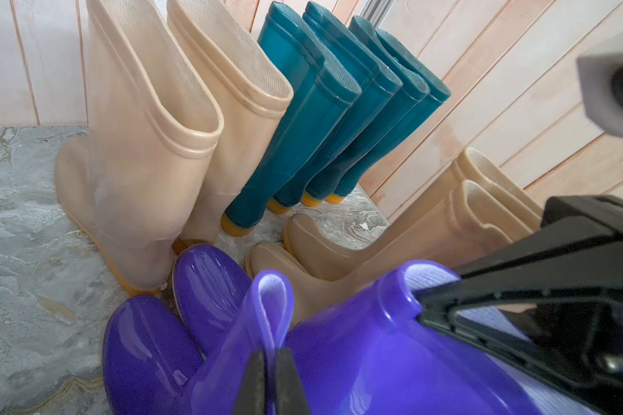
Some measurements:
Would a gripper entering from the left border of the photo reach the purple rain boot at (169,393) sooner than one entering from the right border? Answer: yes
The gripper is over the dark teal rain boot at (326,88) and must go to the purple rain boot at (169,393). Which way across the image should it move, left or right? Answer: left
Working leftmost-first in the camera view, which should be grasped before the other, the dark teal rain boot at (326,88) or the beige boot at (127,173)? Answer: the beige boot
